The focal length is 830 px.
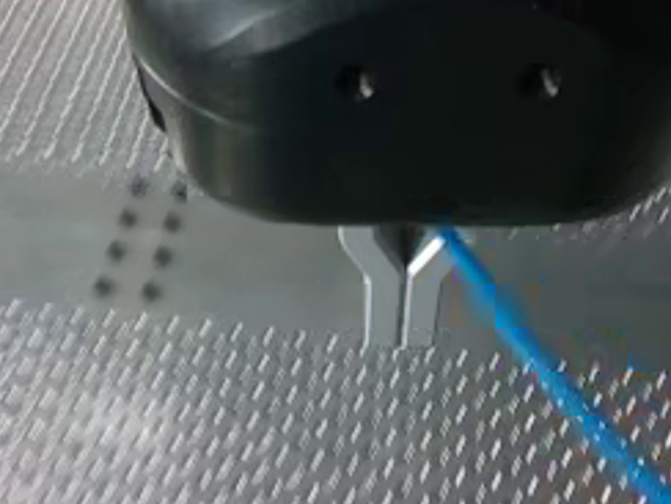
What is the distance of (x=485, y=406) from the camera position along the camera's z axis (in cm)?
49.1

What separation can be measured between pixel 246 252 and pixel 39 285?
0.133 metres

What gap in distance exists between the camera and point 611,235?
1.897 feet

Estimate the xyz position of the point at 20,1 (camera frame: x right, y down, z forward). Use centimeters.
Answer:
(-26.9, -21.4, 72.8)

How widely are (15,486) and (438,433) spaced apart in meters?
0.236

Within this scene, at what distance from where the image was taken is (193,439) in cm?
47.3

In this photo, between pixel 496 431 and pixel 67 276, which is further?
pixel 67 276

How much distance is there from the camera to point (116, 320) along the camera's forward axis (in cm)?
52.2

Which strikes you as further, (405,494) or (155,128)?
(155,128)

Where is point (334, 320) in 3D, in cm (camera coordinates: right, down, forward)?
(-0.1, 4.4, 52.7)

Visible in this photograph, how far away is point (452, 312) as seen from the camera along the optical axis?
0.534m

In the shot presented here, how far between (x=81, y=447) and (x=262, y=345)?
0.394 feet

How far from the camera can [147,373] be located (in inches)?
19.63

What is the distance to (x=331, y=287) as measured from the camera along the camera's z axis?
54.3 cm

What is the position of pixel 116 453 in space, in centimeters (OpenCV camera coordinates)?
(-12.3, 11.3, 46.6)

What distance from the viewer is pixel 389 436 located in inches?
18.79

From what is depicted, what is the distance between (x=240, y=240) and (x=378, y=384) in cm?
14.2

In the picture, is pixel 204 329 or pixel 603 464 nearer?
pixel 603 464

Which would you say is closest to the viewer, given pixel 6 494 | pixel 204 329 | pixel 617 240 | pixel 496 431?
pixel 6 494

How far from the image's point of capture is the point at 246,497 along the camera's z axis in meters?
0.452

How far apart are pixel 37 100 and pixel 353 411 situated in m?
0.357

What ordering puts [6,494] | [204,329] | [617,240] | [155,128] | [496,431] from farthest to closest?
1. [155,128]
2. [617,240]
3. [204,329]
4. [496,431]
5. [6,494]

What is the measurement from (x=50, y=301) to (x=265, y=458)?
17.6 centimetres
